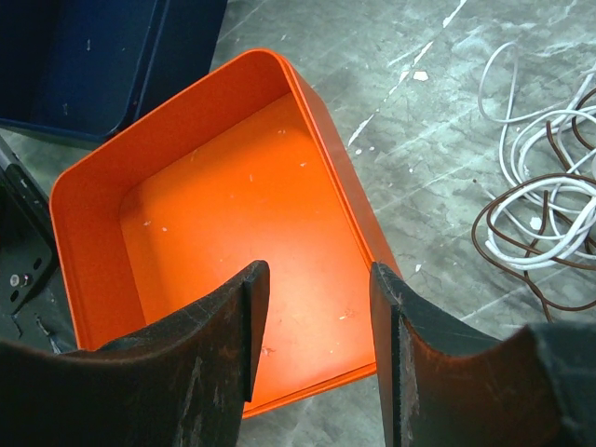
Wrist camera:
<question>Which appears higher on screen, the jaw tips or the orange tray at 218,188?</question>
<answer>The orange tray at 218,188.</answer>
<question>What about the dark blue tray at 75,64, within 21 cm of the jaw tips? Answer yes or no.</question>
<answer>No.</answer>
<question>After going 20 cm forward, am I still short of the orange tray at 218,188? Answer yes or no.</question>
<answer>No.</answer>
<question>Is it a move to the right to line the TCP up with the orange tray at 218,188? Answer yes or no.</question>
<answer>No.</answer>
